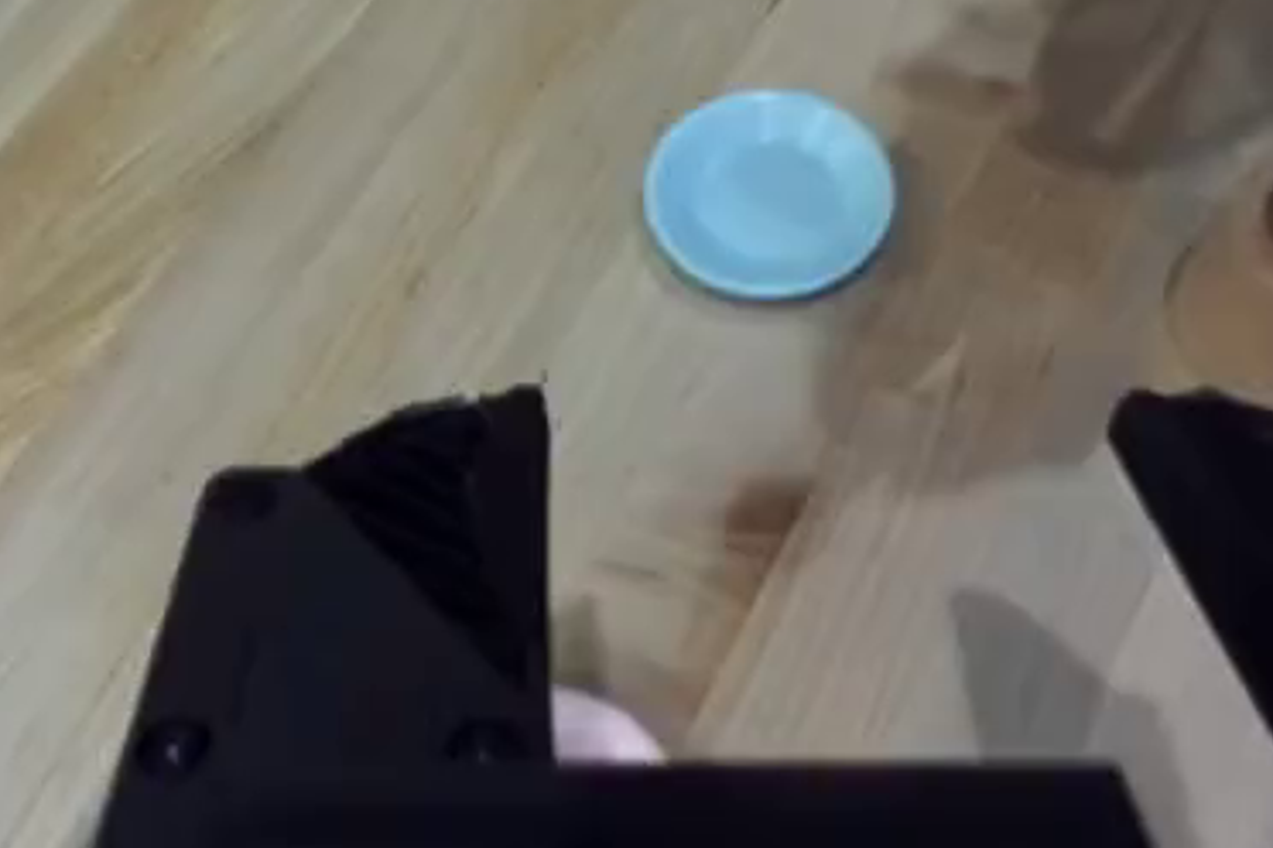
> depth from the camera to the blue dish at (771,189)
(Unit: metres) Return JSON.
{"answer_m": 0.410}
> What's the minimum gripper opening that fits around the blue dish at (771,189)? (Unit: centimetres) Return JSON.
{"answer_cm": 7.9}
